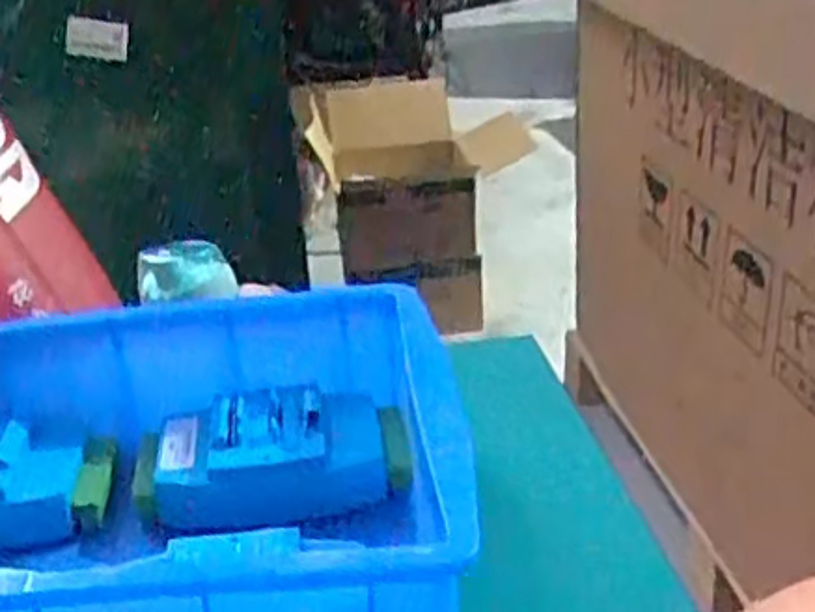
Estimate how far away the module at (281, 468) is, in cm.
49.9
